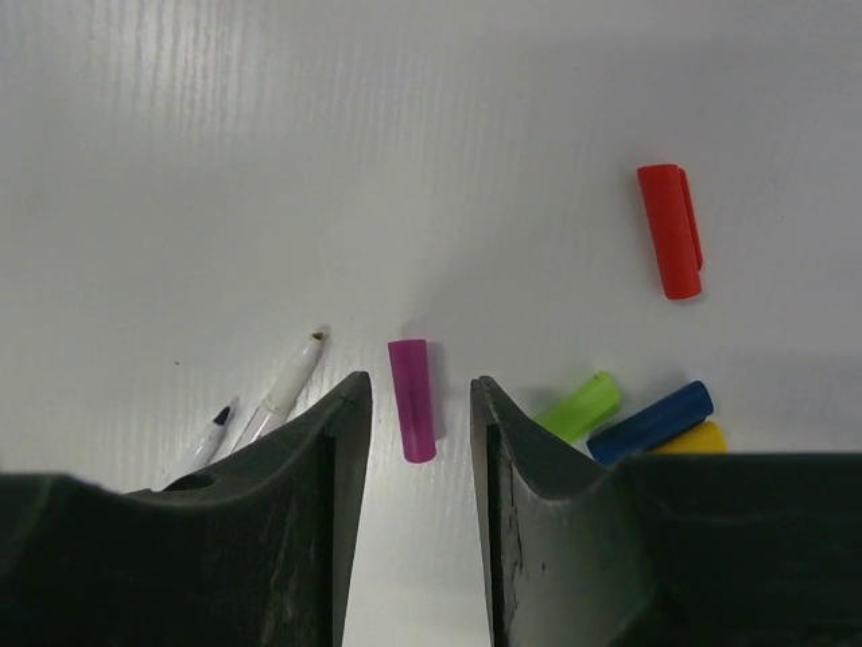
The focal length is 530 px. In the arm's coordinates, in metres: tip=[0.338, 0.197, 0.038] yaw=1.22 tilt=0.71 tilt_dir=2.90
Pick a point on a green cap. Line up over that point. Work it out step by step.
Green cap: pixel (594, 403)
Where the gripper would land: (440, 355)
Error right in the image ≈ 0.051 m
Error up in the image ≈ -0.013 m
Image right, in the arm's axes = (cos(yaw), sin(yaw)) = (cos(1.22), sin(1.22)) = (0.344, 0.939)
Image up, in the arm's axes = (-sin(yaw), cos(yaw)) = (-0.939, 0.344)
Move = error right · image right + error up · image up = 0.051 · (0.344, 0.939) + (-0.013) · (-0.939, 0.344) = (0.030, 0.043) m
New position = tip + move = (0.338, 0.197) + (0.030, 0.043) = (0.368, 0.240) m
Distance to move = √(0.030² + 0.043²) = 0.052 m
Lined up to begin with (within 0.02 m)? 0.052 ≥ 0.02, so no
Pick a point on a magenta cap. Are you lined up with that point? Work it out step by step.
Magenta cap: pixel (408, 353)
Where the gripper would land: (440, 355)
Error right in the image ≈ -0.010 m
Error up in the image ≈ 0.003 m
Image right, in the arm's axes = (cos(yaw), sin(yaw)) = (cos(1.22), sin(1.22)) = (0.344, 0.939)
Image up, in the arm's axes = (-sin(yaw), cos(yaw)) = (-0.939, 0.344)
Move = error right · image right + error up · image up = -0.010 · (0.344, 0.939) + 0.003 · (-0.939, 0.344) = (-0.006, -0.008) m
New position = tip + move = (0.338, 0.197) + (-0.006, -0.008) = (0.332, 0.189) m
Distance to move = √((-0.006)² + (-0.008)²) = 0.010 m
Lined up (within 0.02 m)? 0.010 < 0.02, so yes
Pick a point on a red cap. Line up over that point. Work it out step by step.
Red cap: pixel (663, 182)
Where the gripper would land: (440, 355)
Error right in the image ≈ 0.067 m
Error up in the image ≈ 0.055 m
Image right, in the arm's axes = (cos(yaw), sin(yaw)) = (cos(1.22), sin(1.22)) = (0.344, 0.939)
Image up, in the arm's axes = (-sin(yaw), cos(yaw)) = (-0.939, 0.344)
Move = error right · image right + error up · image up = 0.067 · (0.344, 0.939) + 0.055 · (-0.939, 0.344) = (-0.029, 0.082) m
New position = tip + move = (0.338, 0.197) + (-0.029, 0.082) = (0.309, 0.279) m
Distance to move = √((-0.029)² + 0.082²) = 0.087 m
Lined up to begin with (within 0.02 m)? 0.087 ≥ 0.02, so no
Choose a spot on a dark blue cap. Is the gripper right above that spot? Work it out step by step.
Dark blue cap: pixel (687, 407)
Where the gripper would land: (440, 355)
Error right in the image ≈ 0.079 m
Error up in the image ≈ -0.014 m
Image right, in the arm's axes = (cos(yaw), sin(yaw)) = (cos(1.22), sin(1.22)) = (0.344, 0.939)
Image up, in the arm's axes = (-sin(yaw), cos(yaw)) = (-0.939, 0.344)
Move = error right · image right + error up · image up = 0.079 · (0.344, 0.939) + (-0.014) · (-0.939, 0.344) = (0.040, 0.069) m
New position = tip + move = (0.338, 0.197) + (0.040, 0.069) = (0.378, 0.266) m
Distance to move = √(0.040² + 0.069²) = 0.080 m
Lined up (within 0.02 m)? 0.080 ≥ 0.02, so no
